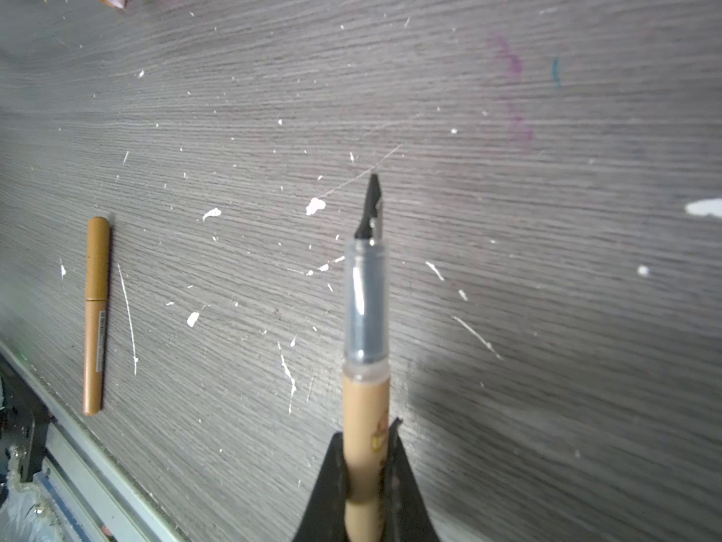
Please tell me whether the tan pen at pixel (366,403) or the spot at pixel (217,390) is farther from the camera.
spot at pixel (217,390)
Can you measure the spot at pixel (511,122) to the tan pen at pixel (366,403)? (Unit: m) Digits only.
0.100
how far the spot at pixel (487,226) from the spot at pixel (217,390)
(Unit: m) Digits only.
0.162
Who's farther from the camera here, the spot at pixel (672,320) or the spot at pixel (511,122)?
spot at pixel (511,122)
